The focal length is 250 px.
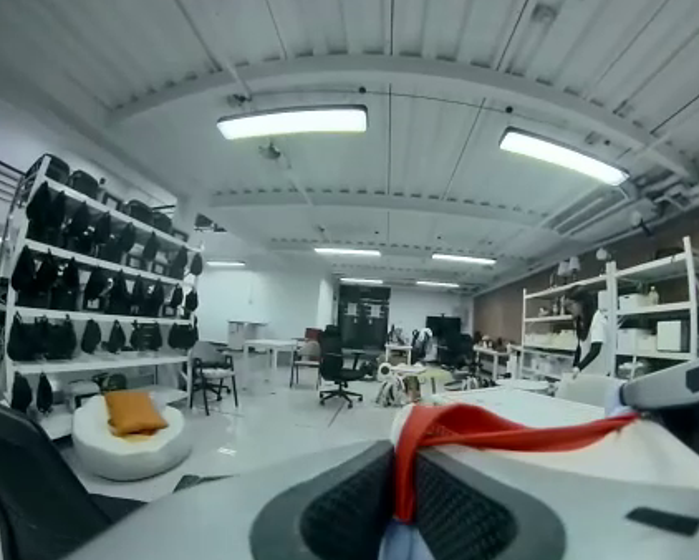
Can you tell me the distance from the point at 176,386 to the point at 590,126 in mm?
5183

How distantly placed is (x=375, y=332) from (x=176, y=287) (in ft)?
11.64

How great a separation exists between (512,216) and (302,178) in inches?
116.42

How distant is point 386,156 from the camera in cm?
262.9

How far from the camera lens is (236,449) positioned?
1813 millimetres

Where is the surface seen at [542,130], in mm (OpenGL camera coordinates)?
(1623, 1422, -1683)

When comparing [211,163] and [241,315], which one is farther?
[241,315]

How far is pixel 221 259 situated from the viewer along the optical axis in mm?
4949

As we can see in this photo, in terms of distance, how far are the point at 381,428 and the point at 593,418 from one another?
2254mm

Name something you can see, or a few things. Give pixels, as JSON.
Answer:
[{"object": "red collar", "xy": [507, 429]}]

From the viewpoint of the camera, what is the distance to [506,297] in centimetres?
460.9

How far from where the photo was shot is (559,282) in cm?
302.6

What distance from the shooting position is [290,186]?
11.465 ft

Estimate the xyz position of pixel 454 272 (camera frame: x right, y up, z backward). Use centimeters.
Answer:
(205.2, 18.3, -463.0)

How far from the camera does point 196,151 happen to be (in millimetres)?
2710

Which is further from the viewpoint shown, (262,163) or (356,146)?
(262,163)

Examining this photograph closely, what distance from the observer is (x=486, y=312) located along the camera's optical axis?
4937 millimetres

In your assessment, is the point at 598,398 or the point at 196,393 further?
the point at 196,393
